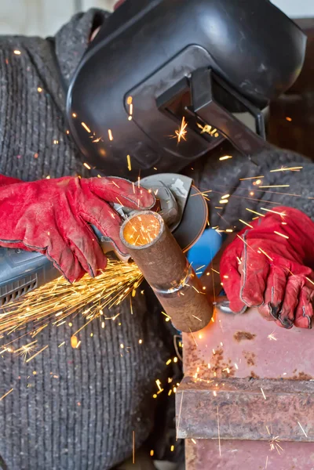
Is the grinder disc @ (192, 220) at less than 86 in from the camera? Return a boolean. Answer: True
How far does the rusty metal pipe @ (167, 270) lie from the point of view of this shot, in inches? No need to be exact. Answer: Around 41 in.
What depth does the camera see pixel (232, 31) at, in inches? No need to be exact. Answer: Estimated at 51 in.
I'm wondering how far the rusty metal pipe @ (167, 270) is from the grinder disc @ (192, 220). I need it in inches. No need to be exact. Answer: It comes to 5 in.
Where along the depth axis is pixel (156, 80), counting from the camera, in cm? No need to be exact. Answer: It's 133 cm away.
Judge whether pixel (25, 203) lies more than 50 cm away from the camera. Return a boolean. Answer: True
